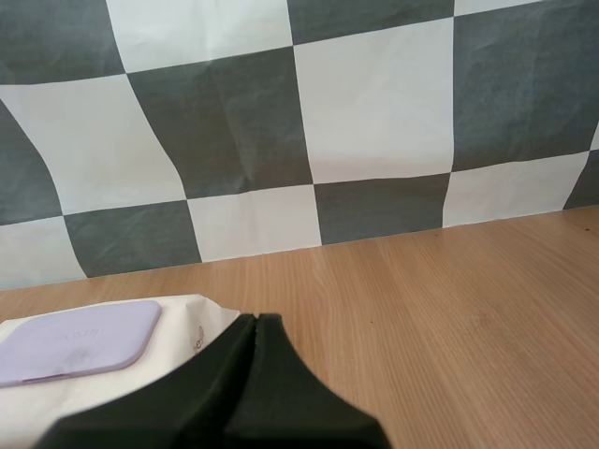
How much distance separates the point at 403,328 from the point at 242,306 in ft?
0.53

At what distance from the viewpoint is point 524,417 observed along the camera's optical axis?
0.767 feet

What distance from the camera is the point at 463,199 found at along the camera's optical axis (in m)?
0.44

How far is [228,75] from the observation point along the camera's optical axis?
34.0 cm

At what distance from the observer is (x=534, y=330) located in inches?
11.66

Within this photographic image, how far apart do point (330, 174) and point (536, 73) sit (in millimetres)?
232

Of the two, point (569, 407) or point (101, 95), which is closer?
point (569, 407)

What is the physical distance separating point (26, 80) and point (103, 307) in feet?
0.82

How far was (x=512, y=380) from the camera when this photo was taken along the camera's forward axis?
0.26 metres

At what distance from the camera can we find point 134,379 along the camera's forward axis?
21.6 cm

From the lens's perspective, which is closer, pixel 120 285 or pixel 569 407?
pixel 569 407

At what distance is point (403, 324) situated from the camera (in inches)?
12.75

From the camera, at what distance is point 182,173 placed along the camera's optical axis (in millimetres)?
418

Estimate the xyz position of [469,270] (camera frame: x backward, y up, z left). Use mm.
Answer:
(-379, -45, -176)

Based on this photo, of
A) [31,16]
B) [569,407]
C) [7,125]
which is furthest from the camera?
[7,125]

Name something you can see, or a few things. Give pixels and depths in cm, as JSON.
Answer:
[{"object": "pack", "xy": [188, 327], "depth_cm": 25.7}]

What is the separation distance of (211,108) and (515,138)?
327mm

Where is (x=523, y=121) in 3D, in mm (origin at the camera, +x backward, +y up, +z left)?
(-386, 115, -238)
